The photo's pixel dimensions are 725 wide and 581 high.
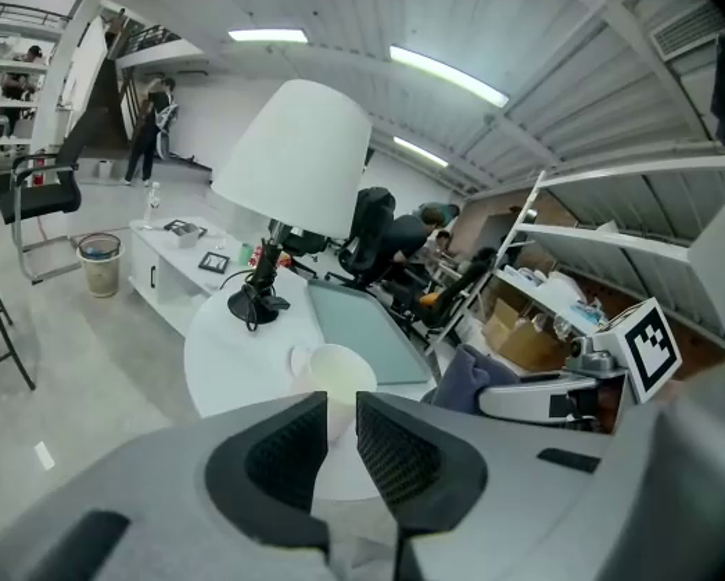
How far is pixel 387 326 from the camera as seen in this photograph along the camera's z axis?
0.565m

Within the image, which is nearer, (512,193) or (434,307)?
(434,307)

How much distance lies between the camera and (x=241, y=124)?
322.1 cm

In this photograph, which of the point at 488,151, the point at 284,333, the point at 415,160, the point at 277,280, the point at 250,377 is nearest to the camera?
the point at 250,377

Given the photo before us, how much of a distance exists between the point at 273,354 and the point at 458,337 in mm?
2728

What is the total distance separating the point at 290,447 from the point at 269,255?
0.302 m

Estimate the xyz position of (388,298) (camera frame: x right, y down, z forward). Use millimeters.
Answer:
(332, 104, 2630)

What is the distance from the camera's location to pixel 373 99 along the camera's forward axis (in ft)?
9.855

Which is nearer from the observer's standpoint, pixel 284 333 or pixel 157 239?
pixel 284 333

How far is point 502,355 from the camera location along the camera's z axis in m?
1.058

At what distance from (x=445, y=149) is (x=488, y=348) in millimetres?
4324

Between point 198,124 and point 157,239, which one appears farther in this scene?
point 198,124

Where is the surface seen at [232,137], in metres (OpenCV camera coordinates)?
(-2.649, -3.224, 3.312)

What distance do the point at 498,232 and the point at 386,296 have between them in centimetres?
161.9

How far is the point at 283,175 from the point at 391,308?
224.5cm

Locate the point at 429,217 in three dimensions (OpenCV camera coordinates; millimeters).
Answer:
(632, -690, 1893)

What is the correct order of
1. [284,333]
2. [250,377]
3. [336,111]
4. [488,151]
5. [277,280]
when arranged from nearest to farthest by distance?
1. [336,111]
2. [250,377]
3. [284,333]
4. [277,280]
5. [488,151]

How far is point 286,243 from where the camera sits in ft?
5.312

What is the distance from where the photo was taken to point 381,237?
185.3 centimetres

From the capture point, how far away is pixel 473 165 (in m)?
3.822

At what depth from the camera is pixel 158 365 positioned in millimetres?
632

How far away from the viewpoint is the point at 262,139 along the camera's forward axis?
0.186m

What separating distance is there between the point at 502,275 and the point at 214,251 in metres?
1.873
